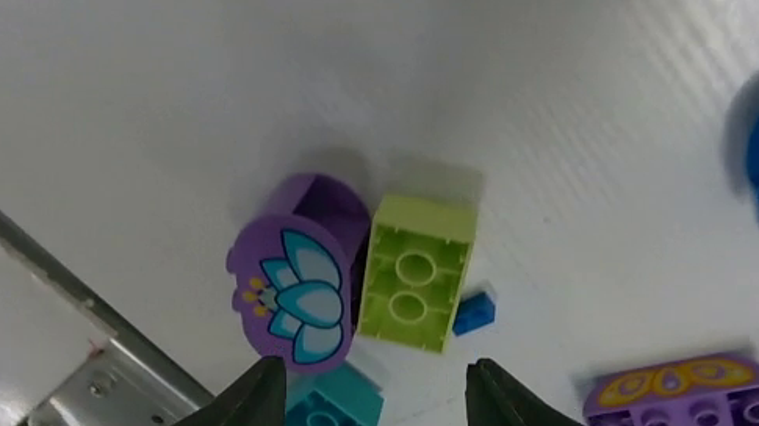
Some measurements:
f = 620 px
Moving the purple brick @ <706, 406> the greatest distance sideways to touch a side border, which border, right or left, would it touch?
left
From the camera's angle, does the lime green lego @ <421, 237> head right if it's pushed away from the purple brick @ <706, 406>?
no
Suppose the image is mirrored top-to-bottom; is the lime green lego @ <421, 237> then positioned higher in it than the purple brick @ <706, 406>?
no
